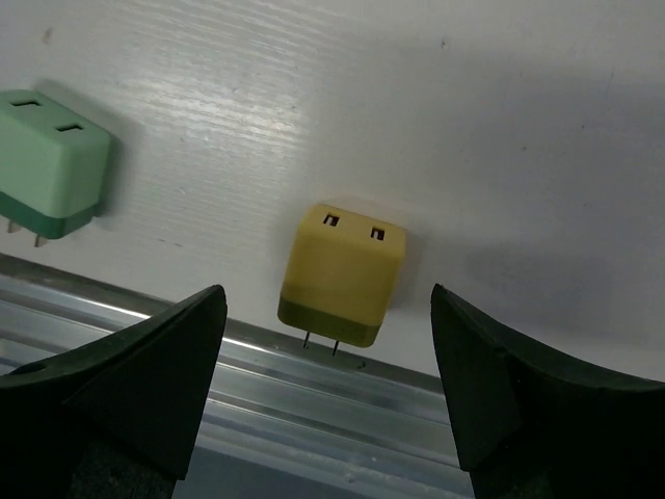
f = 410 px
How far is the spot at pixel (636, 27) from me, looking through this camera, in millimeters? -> 121
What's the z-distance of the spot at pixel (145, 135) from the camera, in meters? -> 0.163
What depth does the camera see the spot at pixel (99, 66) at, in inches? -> 6.1
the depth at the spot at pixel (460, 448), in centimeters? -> 11.1
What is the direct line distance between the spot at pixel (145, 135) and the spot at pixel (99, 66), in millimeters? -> 29
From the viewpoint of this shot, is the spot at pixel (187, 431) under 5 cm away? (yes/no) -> No.
